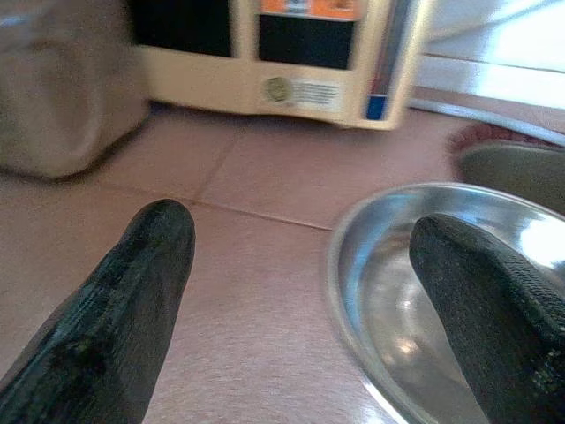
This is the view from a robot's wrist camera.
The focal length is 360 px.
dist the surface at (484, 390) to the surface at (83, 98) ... 0.258 m
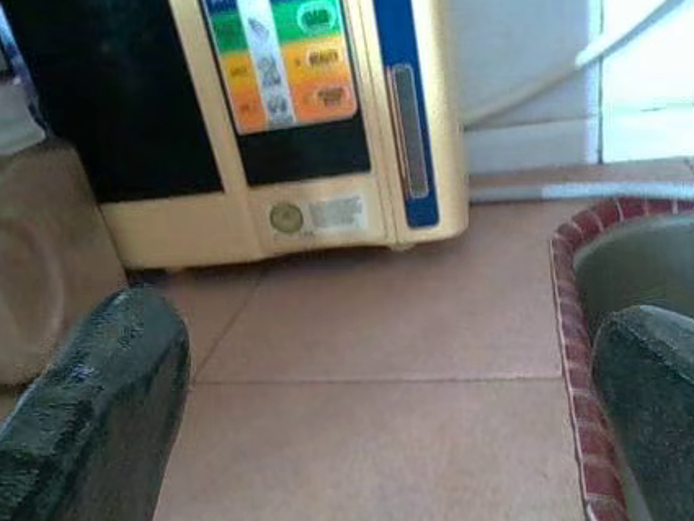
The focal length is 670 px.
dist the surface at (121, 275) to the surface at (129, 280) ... 0.027 m
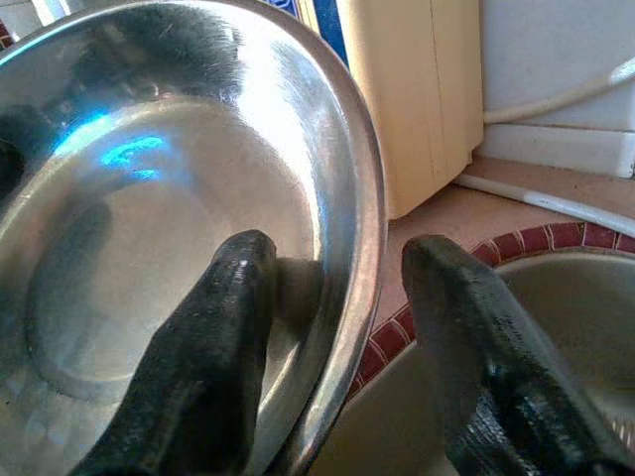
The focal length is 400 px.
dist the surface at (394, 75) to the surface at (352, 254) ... 0.215 m
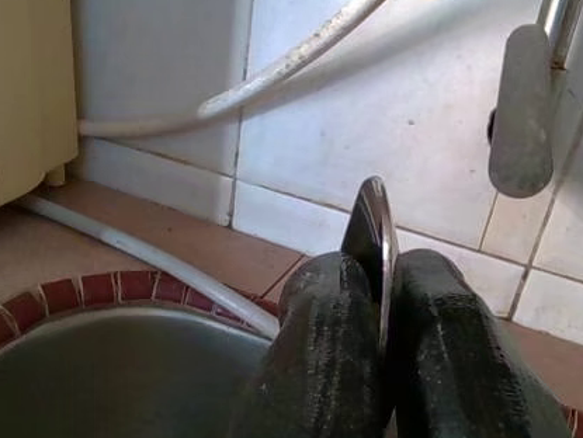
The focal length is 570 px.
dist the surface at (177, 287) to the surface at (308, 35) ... 0.165 m
